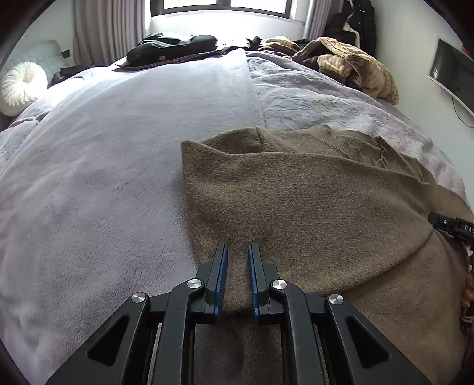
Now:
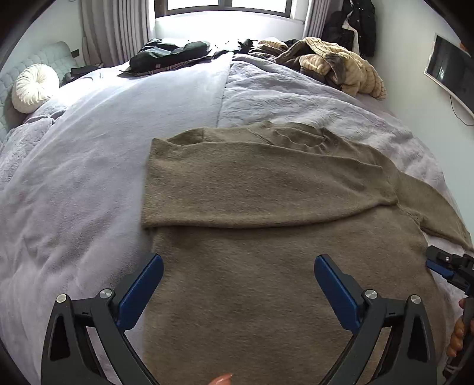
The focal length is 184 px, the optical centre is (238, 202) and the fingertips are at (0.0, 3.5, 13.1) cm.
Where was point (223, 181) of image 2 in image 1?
[320, 218]
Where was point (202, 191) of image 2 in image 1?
[298, 240]
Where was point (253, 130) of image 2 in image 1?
[320, 137]
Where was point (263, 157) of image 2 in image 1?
[348, 177]
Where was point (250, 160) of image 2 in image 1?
[338, 182]
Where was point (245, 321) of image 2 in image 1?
out of view
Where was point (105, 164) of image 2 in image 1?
[102, 182]
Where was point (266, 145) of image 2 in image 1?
[346, 160]
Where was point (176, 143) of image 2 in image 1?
[221, 149]
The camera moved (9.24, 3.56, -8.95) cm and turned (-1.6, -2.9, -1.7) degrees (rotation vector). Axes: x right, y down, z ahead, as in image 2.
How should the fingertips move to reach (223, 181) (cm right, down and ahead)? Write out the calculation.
In image 1: (320, 218)
Lens distortion: small
Without the rotation = (320, 218) rotated by (1.6, 2.9, 1.7) degrees = (331, 216)
Disparity in x = 331 - 223 = 108 px
Pixels from centre = 331 - 238 = 93 px
Depth = (focal length * move right - pixels from centre * move ahead) / disparity = (184 * 9.24 - 93 * (-8.95)) / 108 = (1700.16 - (-832.35)) / 108 = 2532.51 / 108 = 23.4 cm
Right of the camera = (x - centre x) * depth / focal length = (223 - 238) * 23.4 / 184 = -1.9 cm
Down from the camera = (y - centre y) * depth / focal length = (181 - 202) * 23.4 / 184 = -2.7 cm
Offset = (right, down, depth) - fingertips = (-1.9, -2.7, 23.4) - (0.0, 3.5, 13.1) = (-1.9, -6.2, 10.3) cm
Would closing now pinch that exact spot? no
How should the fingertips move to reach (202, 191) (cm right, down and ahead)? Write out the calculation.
In image 1: (298, 240)
Lens distortion: small
Without the rotation = (298, 240) rotated by (1.6, 2.9, 1.7) degrees = (307, 237)
Disparity in x = 307 - 202 = 105 px
Pixels from centre = 307 - 238 = 69 px
Depth = (focal length * move right - pixels from centre * move ahead) / disparity = (184 * 9.24 - 69 * (-8.95)) / 105 = (1700.16 - (-617.55)) / 105 = 2317.71 / 105 = 22.1 cm
Right of the camera = (x - centre x) * depth / focal length = (202 - 238) * 22.1 / 184 = -4.3 cm
Down from the camera = (y - centre y) * depth / focal length = (191 - 202) * 22.1 / 184 = -1.3 cm
Offset = (right, down, depth) - fingertips = (-4.3, -1.3, 22.1) - (0.0, 3.5, 13.1) = (-4.3, -4.8, 9.0) cm
Would closing now pinch that exact spot? no
